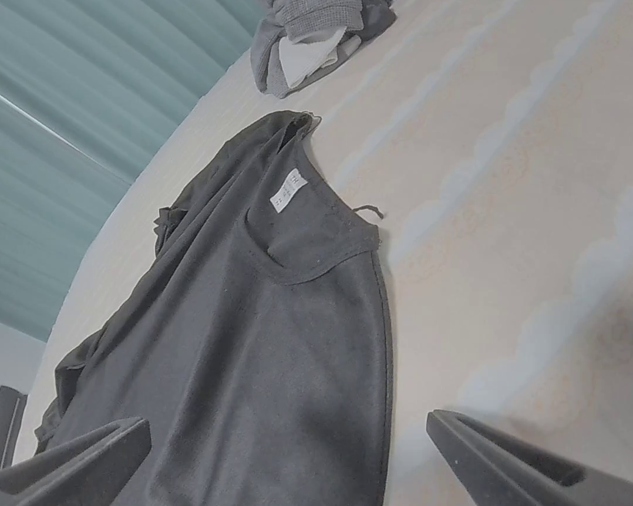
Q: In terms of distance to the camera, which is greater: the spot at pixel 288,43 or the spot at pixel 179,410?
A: the spot at pixel 288,43
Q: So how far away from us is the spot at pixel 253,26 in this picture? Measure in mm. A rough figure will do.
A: 1232 millimeters
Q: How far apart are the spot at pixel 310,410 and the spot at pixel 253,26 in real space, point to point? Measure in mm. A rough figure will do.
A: 1620 millimeters
